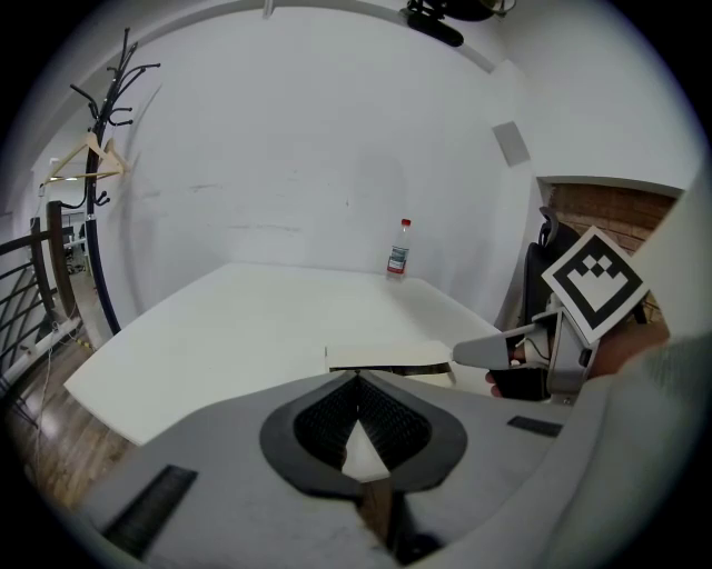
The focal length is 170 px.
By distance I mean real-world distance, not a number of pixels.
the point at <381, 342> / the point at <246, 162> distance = 0.743 m
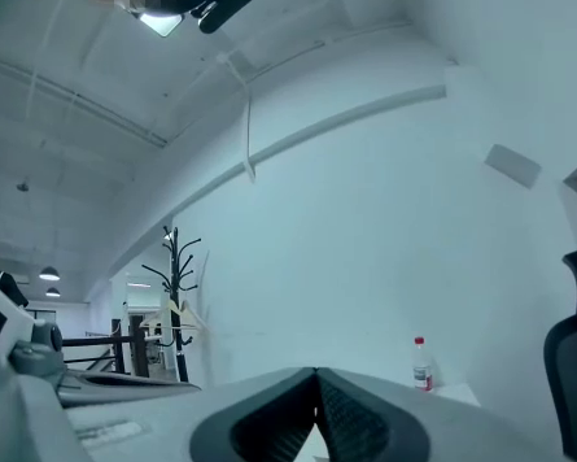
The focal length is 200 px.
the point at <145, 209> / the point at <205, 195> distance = 1.441 m
